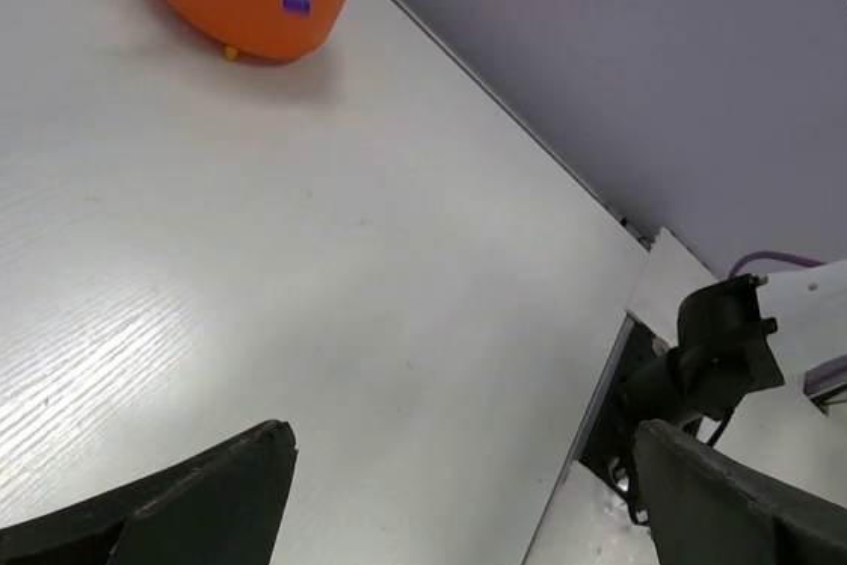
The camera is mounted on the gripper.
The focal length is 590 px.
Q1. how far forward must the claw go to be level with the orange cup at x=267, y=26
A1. Approximately 387 mm.

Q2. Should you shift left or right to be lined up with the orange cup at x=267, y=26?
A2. Left for the orange cup at x=267, y=26.

